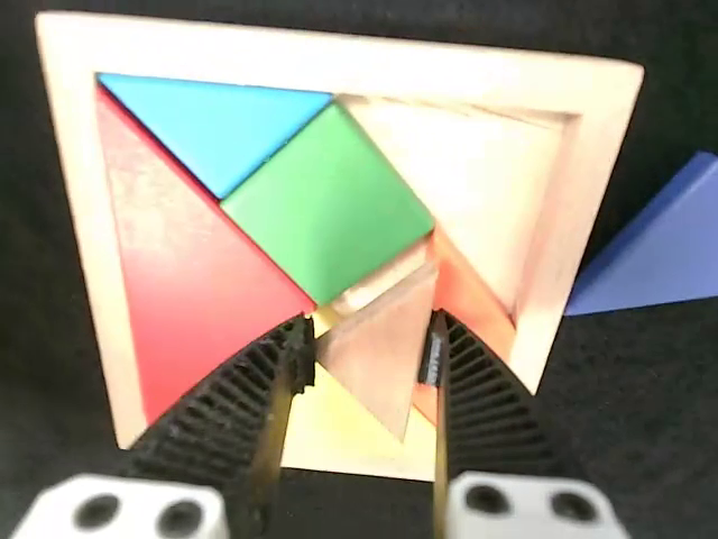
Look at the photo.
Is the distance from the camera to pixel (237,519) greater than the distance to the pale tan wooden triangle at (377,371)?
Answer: no
